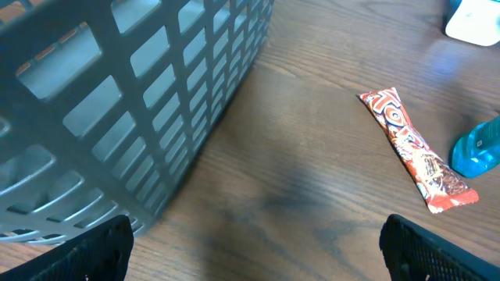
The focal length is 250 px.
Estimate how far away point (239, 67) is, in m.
0.300
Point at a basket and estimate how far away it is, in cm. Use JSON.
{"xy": [123, 69], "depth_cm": 11.5}
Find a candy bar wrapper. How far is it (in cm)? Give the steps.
Location: (447, 193)
Edge pixels: (368, 93), (456, 205)
Size in the image = sqrt((456 - 368)**2 + (205 - 93)**2) = 142 px
Actual size ~ 16.5 cm
Depth = focal length * actual size / size in the image = 250 * 16.5 / 142 = 29.0 cm
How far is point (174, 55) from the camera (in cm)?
15.1
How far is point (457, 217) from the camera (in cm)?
27.4
